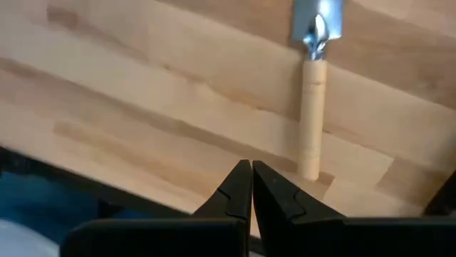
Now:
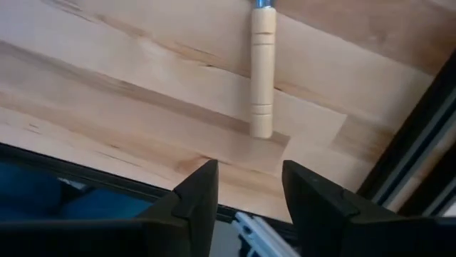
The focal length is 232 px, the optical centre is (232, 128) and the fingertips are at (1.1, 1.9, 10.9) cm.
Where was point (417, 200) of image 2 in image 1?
out of view
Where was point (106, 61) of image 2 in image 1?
[168, 103]
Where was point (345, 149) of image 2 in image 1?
[391, 191]
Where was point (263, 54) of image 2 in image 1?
[313, 101]
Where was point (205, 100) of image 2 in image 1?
[256, 141]
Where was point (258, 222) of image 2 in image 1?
out of view
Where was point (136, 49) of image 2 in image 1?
[194, 93]
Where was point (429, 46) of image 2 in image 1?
out of view
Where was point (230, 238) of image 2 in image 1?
out of view
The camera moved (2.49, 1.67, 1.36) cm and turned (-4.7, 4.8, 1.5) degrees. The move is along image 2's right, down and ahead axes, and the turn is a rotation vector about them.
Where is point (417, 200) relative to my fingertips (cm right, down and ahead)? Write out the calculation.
Match in image 1: out of view, so can't triangulate
Estimated depth ≈ 22.5 cm
Right of the camera ≈ 18.2 cm
Down from the camera ≈ 7.2 cm
From the fingertips = (right, down, depth) − fingertips = (18.2, 7.2, 22.5) − (1.1, 1.9, 10.9) = (17.1, 5.3, 11.6) cm
Would the fingertips close on that exact spot? no
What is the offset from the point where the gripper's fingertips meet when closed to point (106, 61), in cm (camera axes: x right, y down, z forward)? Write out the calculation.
Match in image 1: (168, 103)
Lens distortion: small
Corrected for the turn = (168, 103) rotated by (4.7, -4.8, -1.5) degrees = (145, 85)
Parallax in x = 145 − 106 = 39 px
Pixels from centre = 145 − 232 = -87 px
Depth = (focal length × move right − pixels from centre × move ahead) / parallax = (232 × 2.49 − (-87) × 1.36) / 39 = (577.68 − (-118.32)) / 39 = 696 / 39 = 17.8 cm
Right of the camera = (x − centre x) × depth / focal length = (106 − 232) × 17.8 / 232 = -9.7 cm
Down from the camera = (y − centre y) × depth / focal length = (61 − 128) × 17.8 / 232 = -5.1 cm
From the fingertips = (right, down, depth) − fingertips = (-9.7, -5.1, 17.8) − (1.1, 1.9, 10.9) = (-10.8, -7.0, 6.9) cm
Would the fingertips close on that exact spot? no
